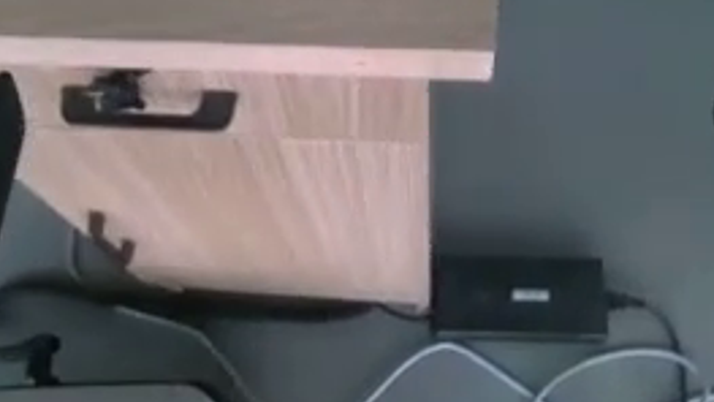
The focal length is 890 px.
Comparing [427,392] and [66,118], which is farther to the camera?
[427,392]

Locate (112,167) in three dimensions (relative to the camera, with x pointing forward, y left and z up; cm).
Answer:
(66.1, 18.5, 2.6)

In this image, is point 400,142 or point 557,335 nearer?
point 400,142

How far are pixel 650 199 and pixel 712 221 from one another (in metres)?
0.08

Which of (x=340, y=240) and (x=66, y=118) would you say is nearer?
(x=66, y=118)

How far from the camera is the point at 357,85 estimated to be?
1.616ft

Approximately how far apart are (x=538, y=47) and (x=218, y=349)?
0.58m

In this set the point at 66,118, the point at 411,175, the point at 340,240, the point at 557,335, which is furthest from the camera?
the point at 557,335

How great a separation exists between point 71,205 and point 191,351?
394mm

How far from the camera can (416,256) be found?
83.6 cm

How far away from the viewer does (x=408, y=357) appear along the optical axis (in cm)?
109.7

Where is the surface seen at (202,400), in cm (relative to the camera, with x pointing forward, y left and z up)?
(86.1, 15.1, -19.1)

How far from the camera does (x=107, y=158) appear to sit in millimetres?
641

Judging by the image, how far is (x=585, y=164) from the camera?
1.16 m

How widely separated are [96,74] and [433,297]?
656 mm

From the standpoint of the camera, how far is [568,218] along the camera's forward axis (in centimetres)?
114.2

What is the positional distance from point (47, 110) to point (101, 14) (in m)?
0.14

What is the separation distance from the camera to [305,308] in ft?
3.68

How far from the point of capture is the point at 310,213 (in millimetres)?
732

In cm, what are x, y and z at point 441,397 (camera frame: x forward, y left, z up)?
(108.2, -9.7, -23.2)

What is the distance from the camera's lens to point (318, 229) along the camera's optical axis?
777 millimetres

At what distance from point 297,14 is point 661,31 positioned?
914 mm

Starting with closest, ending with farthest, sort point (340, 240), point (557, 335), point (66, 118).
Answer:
point (66, 118)
point (340, 240)
point (557, 335)
